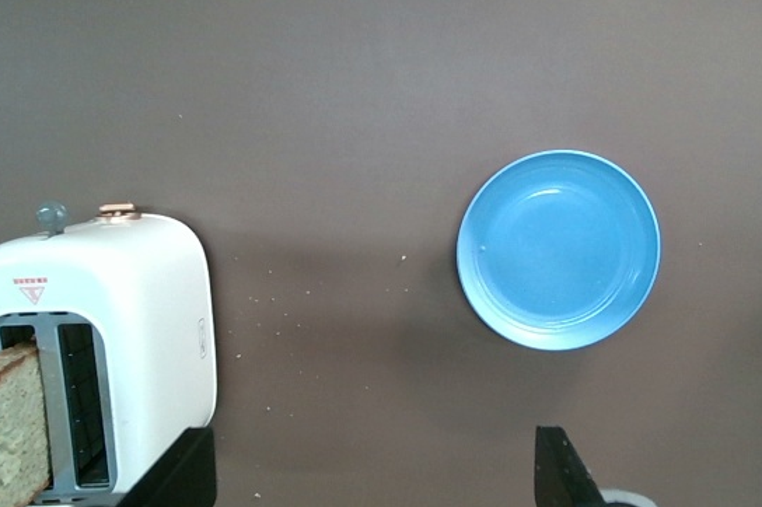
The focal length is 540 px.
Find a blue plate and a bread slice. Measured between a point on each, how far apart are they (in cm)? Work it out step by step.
Blue plate: pixel (560, 241), depth ≈ 54.5 cm
Bread slice: pixel (3, 429), depth ≈ 36.2 cm
Gap across the image ≈ 44.2 cm
Depth gap = 54.5 - 36.2 = 18.3 cm
Straight-line distance = √(gap across the image² + depth gap²) = √(44.2² + 18.3²) = 47.8 cm
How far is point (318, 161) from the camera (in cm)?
53.5
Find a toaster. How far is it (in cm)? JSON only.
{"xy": [108, 293], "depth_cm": 38.4}
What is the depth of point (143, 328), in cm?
40.4
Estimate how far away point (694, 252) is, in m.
0.556
